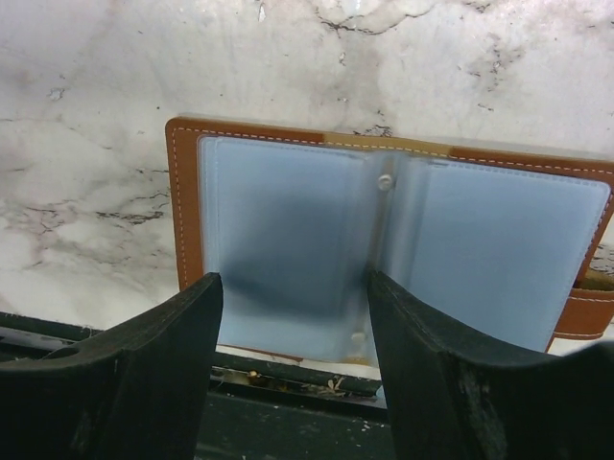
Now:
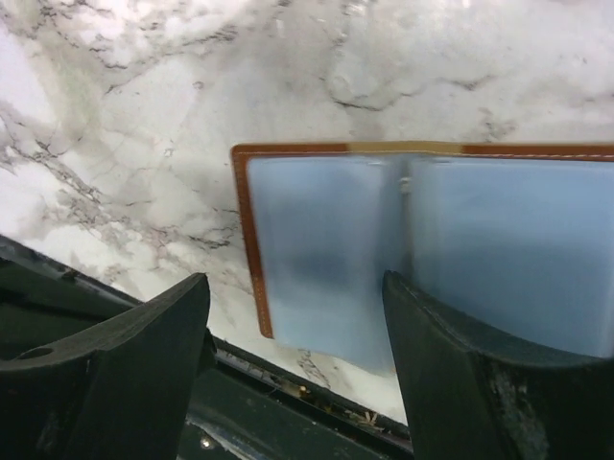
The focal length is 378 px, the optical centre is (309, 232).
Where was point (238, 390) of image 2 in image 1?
hidden
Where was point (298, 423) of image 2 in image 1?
[256, 411]
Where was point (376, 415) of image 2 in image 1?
[341, 379]
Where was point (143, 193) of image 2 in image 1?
[9, 157]
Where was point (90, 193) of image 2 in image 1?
out of view
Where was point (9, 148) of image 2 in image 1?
out of view
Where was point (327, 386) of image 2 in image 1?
[296, 362]
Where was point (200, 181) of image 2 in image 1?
[115, 134]
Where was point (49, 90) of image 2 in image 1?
out of view
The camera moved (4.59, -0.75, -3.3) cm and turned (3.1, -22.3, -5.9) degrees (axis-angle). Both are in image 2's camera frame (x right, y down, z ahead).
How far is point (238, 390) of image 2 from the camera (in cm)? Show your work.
In image 1: hidden, so can't triangulate
Depth: about 25.0 cm
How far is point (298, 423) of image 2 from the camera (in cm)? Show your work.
In image 1: (256, 411)
Lens distortion: small
Corrected for the turn = (256, 411) rotated by (-3.1, 22.3, 5.9) degrees = (385, 440)
Shift in x = 385 - 298 = 87 px
Pixels from centre = 385 - 309 = 76 px
Depth = (focal length * move right - pixels from centre * move ahead) / shift = (378 * 4.59 - 76 * (-3.3)) / 87 = (1735.02 - (-250.8)) / 87 = 1985.82 / 87 = 22.8 cm
